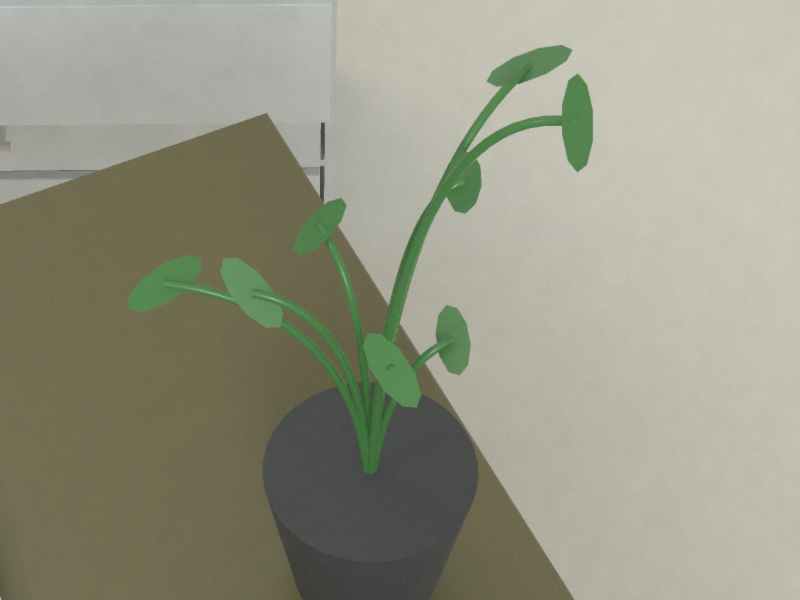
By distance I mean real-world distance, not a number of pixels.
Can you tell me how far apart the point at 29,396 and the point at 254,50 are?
73.2 cm

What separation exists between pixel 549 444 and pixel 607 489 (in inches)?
3.02

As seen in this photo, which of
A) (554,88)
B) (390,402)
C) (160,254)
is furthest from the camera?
(554,88)

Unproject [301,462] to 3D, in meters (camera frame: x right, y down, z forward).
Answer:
(-0.046, 0.076, 1.088)

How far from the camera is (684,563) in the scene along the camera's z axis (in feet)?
7.43

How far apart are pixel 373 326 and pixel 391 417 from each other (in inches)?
6.07

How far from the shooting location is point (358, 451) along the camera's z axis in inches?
43.05

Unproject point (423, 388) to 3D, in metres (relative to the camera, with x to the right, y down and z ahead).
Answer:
(0.012, 0.047, 1.230)

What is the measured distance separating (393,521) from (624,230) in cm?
148.4

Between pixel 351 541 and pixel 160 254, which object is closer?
pixel 351 541

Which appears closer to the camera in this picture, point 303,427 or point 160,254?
point 303,427

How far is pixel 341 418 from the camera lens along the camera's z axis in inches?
43.50

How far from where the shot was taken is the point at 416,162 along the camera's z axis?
2573 millimetres

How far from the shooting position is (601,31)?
8.889 ft

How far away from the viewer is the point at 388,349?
1.00 m

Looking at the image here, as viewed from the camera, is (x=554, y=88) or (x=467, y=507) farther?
(x=554, y=88)

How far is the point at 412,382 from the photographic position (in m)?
1.00

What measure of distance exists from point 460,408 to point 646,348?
212 mm

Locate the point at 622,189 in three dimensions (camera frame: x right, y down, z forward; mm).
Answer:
(245, -122, 2559)

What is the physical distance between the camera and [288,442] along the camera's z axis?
1.09 metres

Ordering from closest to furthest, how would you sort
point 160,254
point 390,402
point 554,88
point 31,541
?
point 390,402, point 31,541, point 160,254, point 554,88

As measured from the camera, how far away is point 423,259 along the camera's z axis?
2.49 meters
